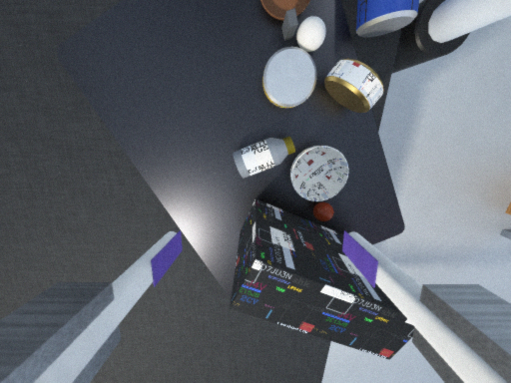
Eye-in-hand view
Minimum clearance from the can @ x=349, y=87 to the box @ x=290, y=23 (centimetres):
7.7
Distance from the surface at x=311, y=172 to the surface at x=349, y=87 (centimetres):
16.2
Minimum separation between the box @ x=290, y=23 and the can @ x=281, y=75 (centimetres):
1.7
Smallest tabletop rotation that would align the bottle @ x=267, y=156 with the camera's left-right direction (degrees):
22
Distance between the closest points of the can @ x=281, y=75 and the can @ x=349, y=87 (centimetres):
1.3
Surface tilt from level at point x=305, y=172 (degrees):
0
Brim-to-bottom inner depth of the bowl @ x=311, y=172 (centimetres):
4.6
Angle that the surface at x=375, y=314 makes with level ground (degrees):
0
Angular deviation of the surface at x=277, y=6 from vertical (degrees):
90
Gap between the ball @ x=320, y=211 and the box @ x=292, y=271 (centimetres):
1.7
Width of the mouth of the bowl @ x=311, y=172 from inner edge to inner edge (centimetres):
9.7
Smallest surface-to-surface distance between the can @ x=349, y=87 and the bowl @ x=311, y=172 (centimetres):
6.7
